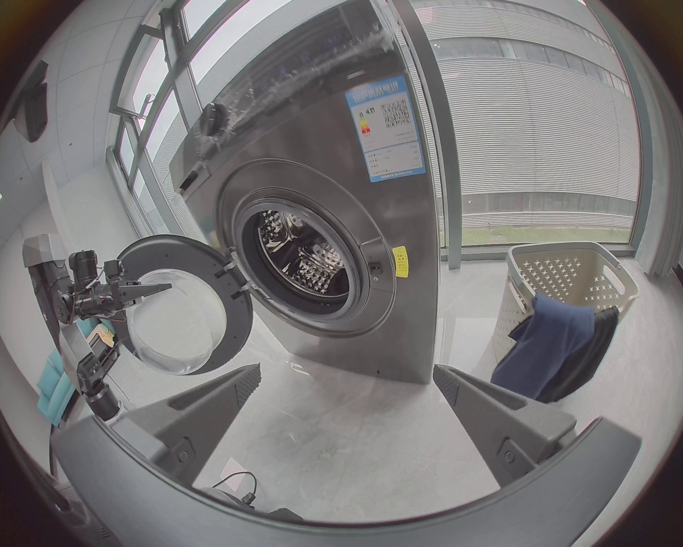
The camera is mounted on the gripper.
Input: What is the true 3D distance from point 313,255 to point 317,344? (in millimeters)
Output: 353 mm
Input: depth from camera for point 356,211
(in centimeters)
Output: 25 cm
